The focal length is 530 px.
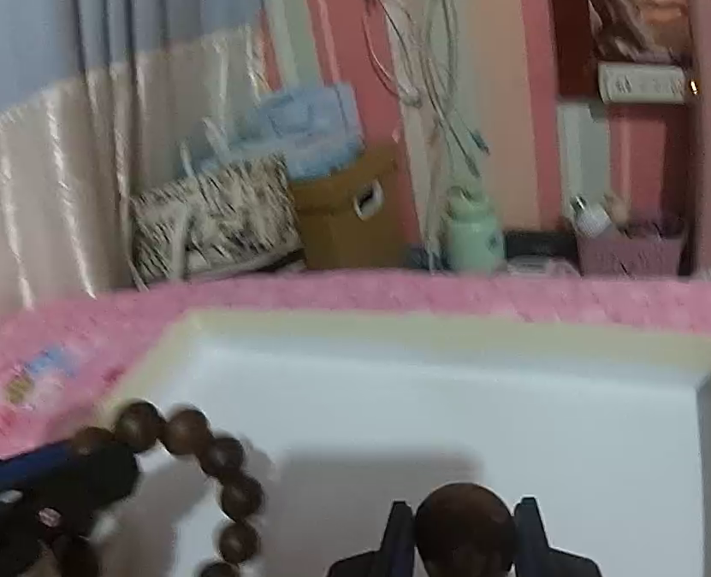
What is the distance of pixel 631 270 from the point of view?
81.7cm

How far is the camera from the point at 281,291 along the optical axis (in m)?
0.406

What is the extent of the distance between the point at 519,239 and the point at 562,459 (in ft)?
2.656

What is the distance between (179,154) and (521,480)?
82.8 cm

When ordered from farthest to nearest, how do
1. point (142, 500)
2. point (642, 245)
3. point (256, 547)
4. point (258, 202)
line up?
point (642, 245), point (258, 202), point (142, 500), point (256, 547)

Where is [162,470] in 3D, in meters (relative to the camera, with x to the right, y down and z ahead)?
(-0.111, 0.095, 0.268)

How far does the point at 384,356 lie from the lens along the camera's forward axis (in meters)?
0.295

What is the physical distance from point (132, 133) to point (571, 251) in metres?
0.777

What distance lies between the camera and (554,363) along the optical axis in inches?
9.86

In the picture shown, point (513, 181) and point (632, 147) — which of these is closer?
point (632, 147)

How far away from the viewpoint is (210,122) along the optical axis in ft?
3.218

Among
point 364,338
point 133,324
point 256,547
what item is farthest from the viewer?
point 133,324

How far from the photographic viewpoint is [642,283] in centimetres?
30.3

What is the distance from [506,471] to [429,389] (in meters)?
0.070

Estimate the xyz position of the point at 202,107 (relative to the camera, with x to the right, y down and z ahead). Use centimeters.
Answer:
(-30.4, -35.4, 95.3)

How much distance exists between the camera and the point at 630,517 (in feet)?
0.569

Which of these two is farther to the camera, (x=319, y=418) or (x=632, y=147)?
(x=632, y=147)

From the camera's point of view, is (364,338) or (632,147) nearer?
(364,338)

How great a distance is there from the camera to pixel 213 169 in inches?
28.17

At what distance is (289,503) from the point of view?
22.8 centimetres

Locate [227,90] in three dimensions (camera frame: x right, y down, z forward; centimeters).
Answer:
(-27.9, -41.7, 103.1)

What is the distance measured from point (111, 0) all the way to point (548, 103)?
2.379 feet

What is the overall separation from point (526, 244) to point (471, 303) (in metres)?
0.698
